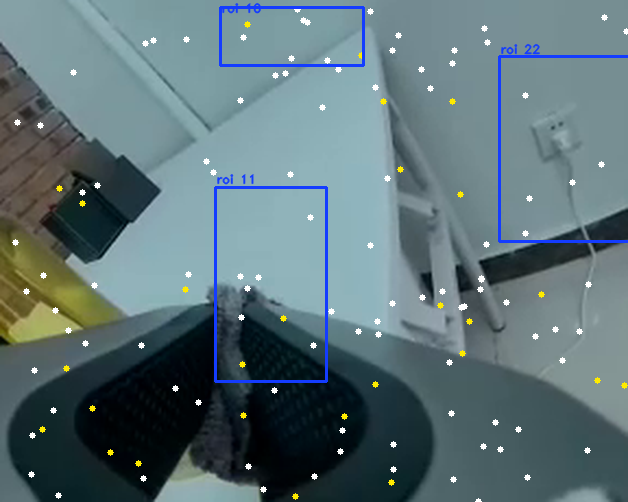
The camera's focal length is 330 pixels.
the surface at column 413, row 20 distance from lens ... 41.8 centimeters
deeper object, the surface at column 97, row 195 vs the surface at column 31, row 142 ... the surface at column 31, row 142
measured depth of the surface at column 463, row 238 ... 61.3 centimeters
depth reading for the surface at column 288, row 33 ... 46.1 centimeters
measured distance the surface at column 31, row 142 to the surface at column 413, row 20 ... 94.0 centimeters
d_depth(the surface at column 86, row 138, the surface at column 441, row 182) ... 10.7 centimeters
